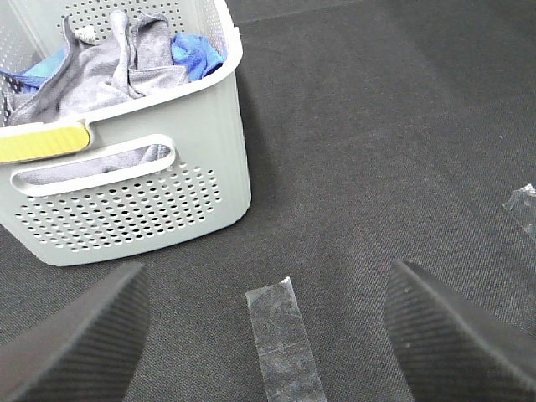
depth of the grey perforated basket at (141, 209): 364 mm
the bright blue cloth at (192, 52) left or right of hand: Left
TCP to the yellow grip along tool axis: 169 mm
the bright blue cloth offset above or below gripper aim (wrist camera): 42 mm up
the yellow grip L-R distance from jaws: 147 mm to the left
left or right from the gripper to the grey perforated basket: Left
